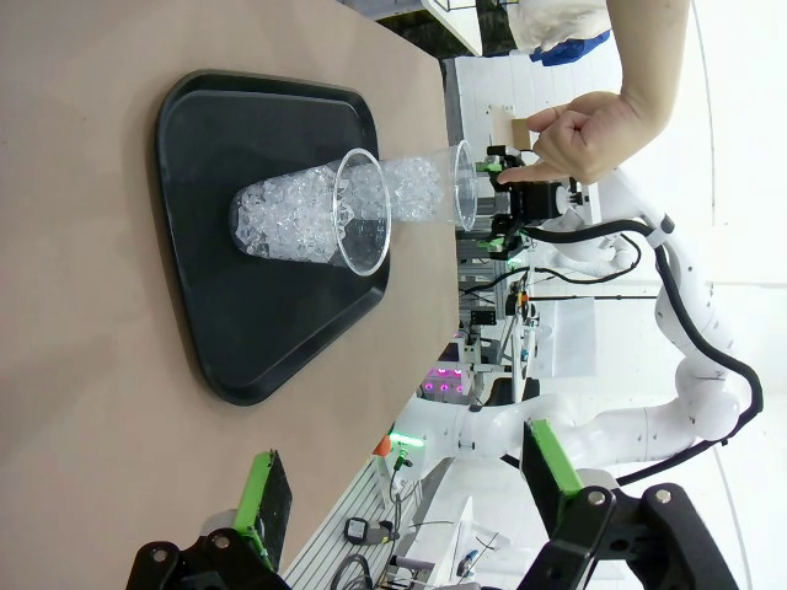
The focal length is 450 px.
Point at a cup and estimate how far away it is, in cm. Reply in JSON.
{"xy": [321, 214], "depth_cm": 29.2}
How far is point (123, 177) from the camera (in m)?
0.238
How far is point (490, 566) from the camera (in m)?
1.049
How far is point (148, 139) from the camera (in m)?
0.252
